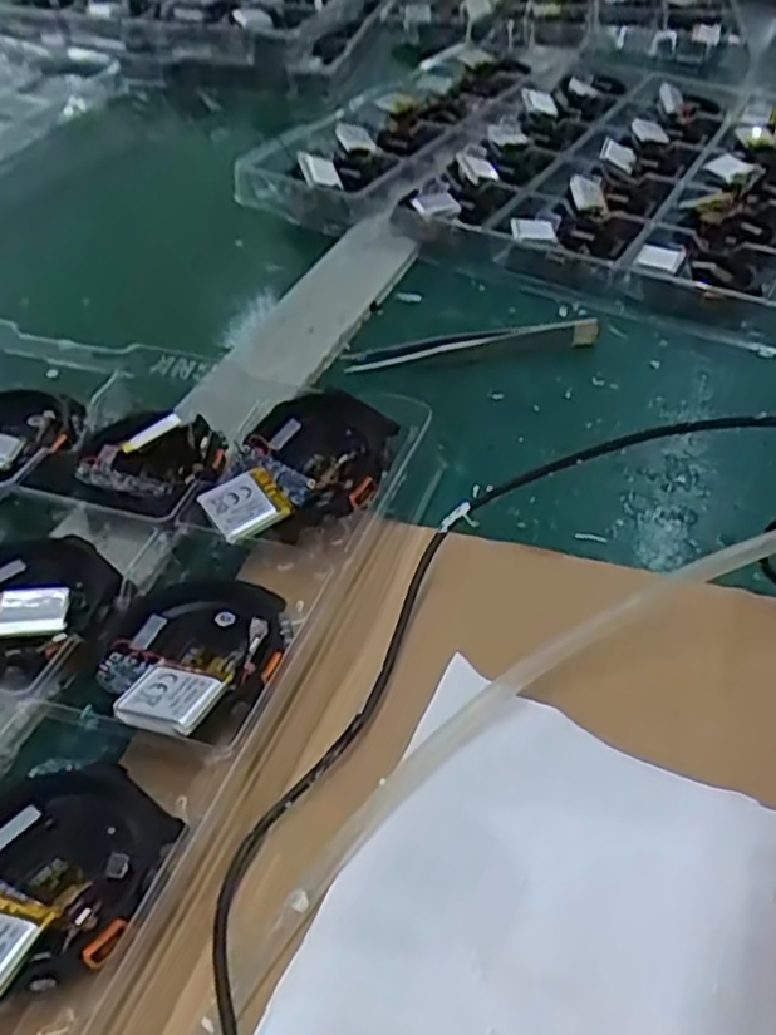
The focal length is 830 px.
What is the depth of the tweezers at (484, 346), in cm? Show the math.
Edges: (345, 361), (599, 331)
Physical span parallel to the image plane: about 11.1 cm
Span in the image = sqrt((599 - 345)^2 + (361 - 331)^2) = 256 px
Distance = focal length * physical span / span in the image = 830 * 11.1 / 256 = 36.0 cm
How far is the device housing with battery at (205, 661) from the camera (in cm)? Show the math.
Edges: (100, 660), (282, 660)
Physical span parallel to the image plane: about 5.0 cm
Span in the image = 282 - 100 = 182 px
Distance = focal length * physical span / span in the image = 830 * 5.0 / 182 = 22.8 cm
